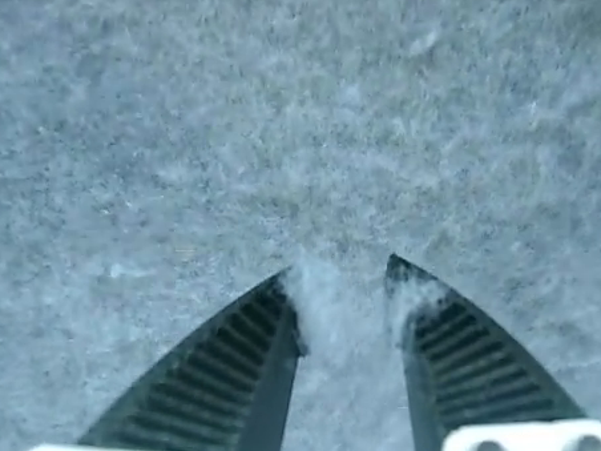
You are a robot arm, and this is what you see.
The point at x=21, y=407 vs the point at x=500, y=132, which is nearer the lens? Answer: point at x=500, y=132
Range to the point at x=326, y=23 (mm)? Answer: 203
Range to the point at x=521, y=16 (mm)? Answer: 193
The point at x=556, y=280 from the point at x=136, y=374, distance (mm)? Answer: 153
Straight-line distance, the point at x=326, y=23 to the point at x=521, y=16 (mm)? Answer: 66
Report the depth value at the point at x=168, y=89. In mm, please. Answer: 214
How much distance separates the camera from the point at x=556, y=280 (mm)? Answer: 200
